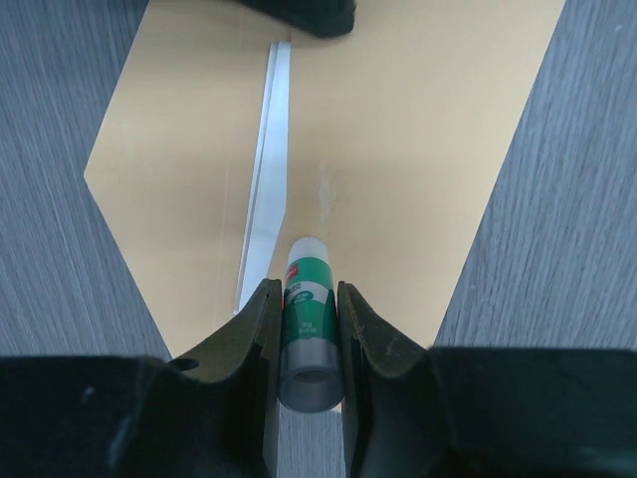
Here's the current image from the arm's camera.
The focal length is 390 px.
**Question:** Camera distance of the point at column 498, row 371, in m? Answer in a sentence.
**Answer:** Along the camera's viewing axis, the point at column 498, row 371 is 0.033 metres out.

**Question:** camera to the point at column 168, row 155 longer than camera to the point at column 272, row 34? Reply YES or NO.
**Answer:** YES.

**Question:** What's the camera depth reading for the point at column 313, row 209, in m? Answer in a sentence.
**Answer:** The photo places the point at column 313, row 209 at a depth of 0.170 metres.

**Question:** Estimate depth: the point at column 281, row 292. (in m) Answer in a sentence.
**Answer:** The scene depth at the point at column 281, row 292 is 0.129 metres.

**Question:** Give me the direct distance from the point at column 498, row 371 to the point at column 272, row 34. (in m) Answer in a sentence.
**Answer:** Measured point to point, the point at column 498, row 371 and the point at column 272, row 34 are 0.147 metres apart.

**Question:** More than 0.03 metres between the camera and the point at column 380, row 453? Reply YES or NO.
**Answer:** YES.

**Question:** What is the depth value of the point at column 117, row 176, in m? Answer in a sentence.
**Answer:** The range from the camera to the point at column 117, row 176 is 0.177 metres.

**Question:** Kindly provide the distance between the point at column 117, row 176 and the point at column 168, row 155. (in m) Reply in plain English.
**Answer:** Straight-line distance, the point at column 117, row 176 to the point at column 168, row 155: 0.027 metres.

